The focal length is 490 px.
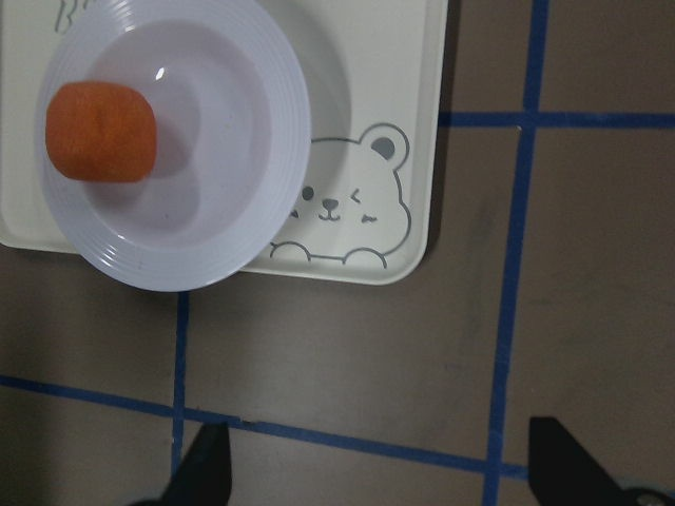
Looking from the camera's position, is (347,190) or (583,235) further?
(347,190)

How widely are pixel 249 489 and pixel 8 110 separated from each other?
0.37 metres

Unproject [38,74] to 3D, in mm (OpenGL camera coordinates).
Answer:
(-252, 145, -400)

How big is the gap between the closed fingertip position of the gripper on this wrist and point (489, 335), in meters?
0.19

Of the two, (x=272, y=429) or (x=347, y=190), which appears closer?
(x=347, y=190)

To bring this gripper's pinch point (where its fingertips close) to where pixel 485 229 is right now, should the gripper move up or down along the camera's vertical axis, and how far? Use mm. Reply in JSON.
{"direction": "up", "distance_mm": 74}

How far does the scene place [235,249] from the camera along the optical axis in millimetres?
339

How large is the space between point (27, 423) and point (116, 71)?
0.32 m

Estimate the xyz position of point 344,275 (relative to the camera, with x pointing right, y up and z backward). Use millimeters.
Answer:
(0, -18, -343)

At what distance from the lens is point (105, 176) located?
1.081 ft

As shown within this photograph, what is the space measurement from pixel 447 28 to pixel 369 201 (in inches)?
4.86

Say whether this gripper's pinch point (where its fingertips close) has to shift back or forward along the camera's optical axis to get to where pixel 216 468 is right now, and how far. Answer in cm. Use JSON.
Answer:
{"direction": "back", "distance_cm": 2.9}

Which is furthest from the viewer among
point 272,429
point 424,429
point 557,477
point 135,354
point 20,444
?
point 20,444

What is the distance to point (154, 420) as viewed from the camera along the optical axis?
40.0cm

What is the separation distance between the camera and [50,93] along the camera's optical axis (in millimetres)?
357

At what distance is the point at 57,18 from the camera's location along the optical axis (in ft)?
1.28

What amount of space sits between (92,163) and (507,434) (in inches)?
13.00

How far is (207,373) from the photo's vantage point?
38.5 centimetres

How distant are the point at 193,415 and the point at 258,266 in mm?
136

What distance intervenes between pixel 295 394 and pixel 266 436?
1.71 inches

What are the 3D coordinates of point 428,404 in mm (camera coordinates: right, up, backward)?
(60, -109, -343)

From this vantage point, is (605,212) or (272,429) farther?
(272,429)

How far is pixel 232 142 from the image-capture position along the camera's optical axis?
0.36 metres

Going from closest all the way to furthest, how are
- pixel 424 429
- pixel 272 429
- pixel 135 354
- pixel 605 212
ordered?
pixel 605 212 → pixel 424 429 → pixel 272 429 → pixel 135 354

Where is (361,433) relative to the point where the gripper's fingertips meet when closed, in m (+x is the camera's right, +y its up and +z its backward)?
(0.002, -0.075, -0.197)

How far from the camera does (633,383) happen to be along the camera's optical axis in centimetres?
30.8

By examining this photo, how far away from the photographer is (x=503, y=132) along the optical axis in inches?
12.39
